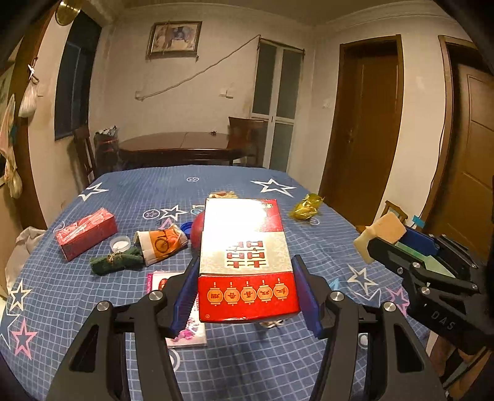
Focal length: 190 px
[request] To shove the orange wrapper @ (158, 245) toward the middle of the image, which side of it do you press on, left or right?
[reply] left
[request] If someone blew on the orange wrapper @ (158, 245) from the side facing the middle of the photo, which way would it drift in the image, left or right?
[reply] left
[request] If the camera were focused on the orange wrapper @ (158, 245), would switching to the yellow wrapper @ (306, 209) mean focusing nearer?
[reply] no
